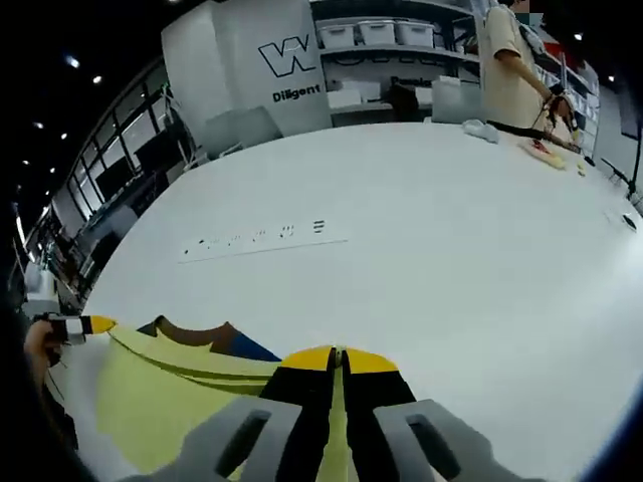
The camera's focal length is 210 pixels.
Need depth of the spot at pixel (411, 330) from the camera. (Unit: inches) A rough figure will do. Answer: 6
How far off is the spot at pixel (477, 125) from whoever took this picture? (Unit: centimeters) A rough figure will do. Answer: 50
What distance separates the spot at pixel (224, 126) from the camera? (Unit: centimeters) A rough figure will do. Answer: 145
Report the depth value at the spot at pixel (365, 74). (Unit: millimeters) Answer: 1626
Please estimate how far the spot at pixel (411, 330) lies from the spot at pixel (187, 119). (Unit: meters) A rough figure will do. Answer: 2.53
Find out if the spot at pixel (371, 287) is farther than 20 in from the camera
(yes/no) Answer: No
